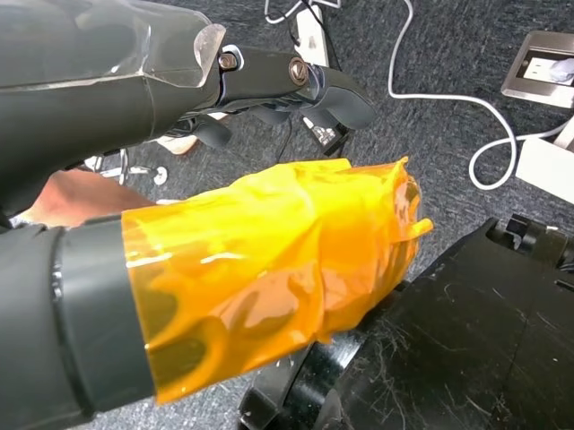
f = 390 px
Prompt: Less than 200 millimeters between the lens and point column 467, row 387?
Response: yes

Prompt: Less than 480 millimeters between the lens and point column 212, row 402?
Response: no

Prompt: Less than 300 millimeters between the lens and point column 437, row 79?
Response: no

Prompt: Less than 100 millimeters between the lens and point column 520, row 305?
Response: no

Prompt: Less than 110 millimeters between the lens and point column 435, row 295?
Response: no

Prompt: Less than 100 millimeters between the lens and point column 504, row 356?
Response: no

